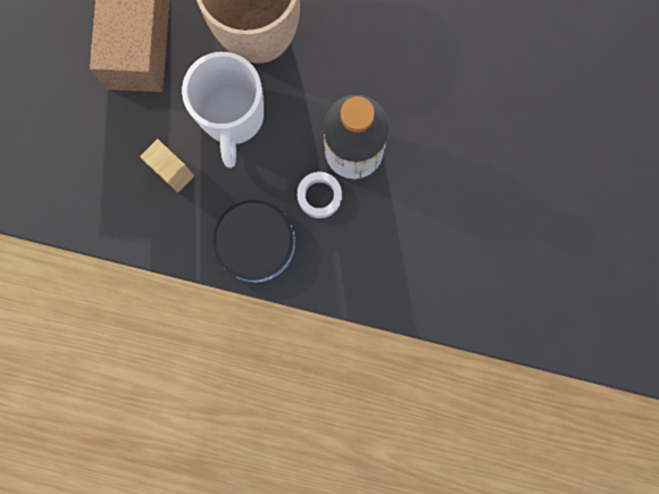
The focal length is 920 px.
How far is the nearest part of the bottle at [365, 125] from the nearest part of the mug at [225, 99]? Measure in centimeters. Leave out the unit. 7
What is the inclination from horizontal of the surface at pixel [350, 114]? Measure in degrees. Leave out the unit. 0
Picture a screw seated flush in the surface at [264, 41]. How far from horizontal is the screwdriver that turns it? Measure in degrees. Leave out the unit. 1
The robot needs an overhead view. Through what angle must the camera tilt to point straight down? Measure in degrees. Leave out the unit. 6
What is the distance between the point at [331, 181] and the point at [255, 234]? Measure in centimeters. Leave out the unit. 10
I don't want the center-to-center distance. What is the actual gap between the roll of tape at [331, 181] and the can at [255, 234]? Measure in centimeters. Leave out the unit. 2
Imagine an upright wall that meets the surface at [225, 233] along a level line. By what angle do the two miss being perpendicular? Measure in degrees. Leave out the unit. 0
